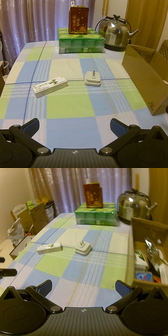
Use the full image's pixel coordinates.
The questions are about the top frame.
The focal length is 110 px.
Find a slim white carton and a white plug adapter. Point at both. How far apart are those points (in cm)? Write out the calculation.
Slim white carton: at (51, 86), depth ≈ 37.4 cm
White plug adapter: at (92, 79), depth ≈ 41.1 cm
Offset in the image plane ≈ 15.3 cm
Depth offset = 41.1 - 37.4 = 3.7 cm
Straight-line distance = √(offset in the image plane² + depth offset²) = √(15.3² + 3.7²) = 15.7 cm
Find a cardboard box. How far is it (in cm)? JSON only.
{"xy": [148, 81], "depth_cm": 34.6}
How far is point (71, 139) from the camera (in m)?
0.275
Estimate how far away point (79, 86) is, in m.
0.419
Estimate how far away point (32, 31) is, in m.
1.247
